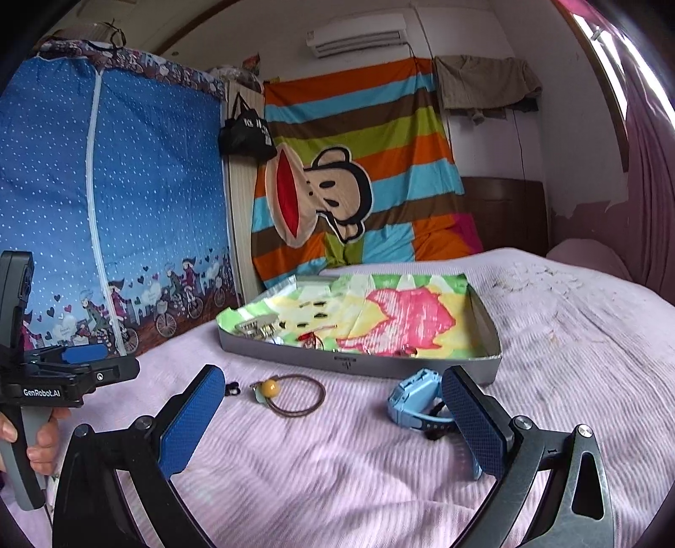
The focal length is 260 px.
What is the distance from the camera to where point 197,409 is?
80mm

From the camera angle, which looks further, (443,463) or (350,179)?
(350,179)

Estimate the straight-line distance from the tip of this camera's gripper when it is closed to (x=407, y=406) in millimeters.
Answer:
108

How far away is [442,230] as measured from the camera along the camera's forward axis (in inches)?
50.55

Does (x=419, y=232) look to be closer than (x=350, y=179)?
Yes

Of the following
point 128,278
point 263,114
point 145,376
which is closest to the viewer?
point 145,376

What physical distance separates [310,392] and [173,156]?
43.08 inches

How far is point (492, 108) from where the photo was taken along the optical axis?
112.2 cm

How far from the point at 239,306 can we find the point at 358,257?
708 mm

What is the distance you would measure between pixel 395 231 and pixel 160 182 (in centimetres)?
115.8

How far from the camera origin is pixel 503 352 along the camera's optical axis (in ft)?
0.817

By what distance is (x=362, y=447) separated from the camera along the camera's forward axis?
18.6 centimetres

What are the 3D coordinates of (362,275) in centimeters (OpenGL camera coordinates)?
(5.5, 3.5, -48.5)

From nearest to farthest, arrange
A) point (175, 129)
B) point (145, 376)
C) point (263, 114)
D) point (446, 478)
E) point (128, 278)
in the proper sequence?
point (446, 478), point (145, 376), point (128, 278), point (175, 129), point (263, 114)

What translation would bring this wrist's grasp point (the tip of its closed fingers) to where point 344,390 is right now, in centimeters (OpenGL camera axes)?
(1.0, -5.8, -11.3)

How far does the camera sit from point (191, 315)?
981 mm

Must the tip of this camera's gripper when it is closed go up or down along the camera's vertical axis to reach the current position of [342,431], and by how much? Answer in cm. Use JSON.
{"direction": "down", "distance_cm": 8.3}

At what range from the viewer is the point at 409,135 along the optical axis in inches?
53.93

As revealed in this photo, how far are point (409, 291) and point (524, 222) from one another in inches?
57.80

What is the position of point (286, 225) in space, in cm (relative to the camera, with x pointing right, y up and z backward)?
(-26.4, 38.4, -141.4)

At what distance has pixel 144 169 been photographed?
70.0cm

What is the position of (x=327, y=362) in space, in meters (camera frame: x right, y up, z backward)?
(-0.006, -0.072, -0.267)

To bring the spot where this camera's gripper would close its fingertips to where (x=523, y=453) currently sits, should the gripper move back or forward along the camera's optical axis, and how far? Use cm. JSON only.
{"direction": "back", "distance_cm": 8.3}

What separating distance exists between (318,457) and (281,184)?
152.7 centimetres

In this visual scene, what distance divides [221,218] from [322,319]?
1.013 meters

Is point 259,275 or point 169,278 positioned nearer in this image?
point 169,278

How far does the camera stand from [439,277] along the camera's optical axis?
438 mm
